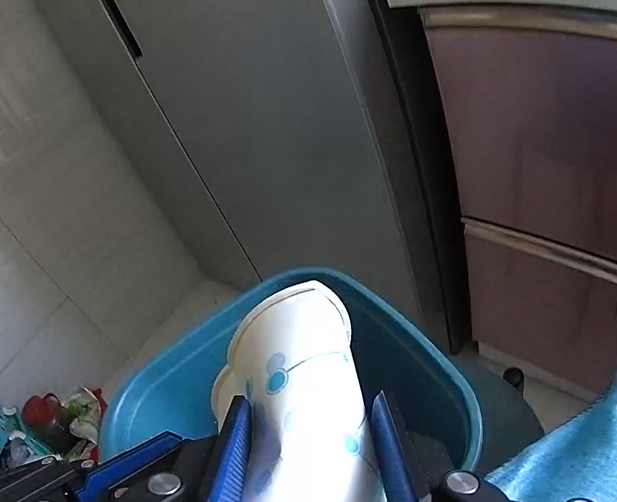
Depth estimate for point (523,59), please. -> ~37.8 centimetres
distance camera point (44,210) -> ~103.7 centimetres
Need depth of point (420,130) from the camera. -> ~55.6 centimetres
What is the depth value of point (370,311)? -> ~24.2 centimetres
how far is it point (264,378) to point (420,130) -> ~51.5 centimetres
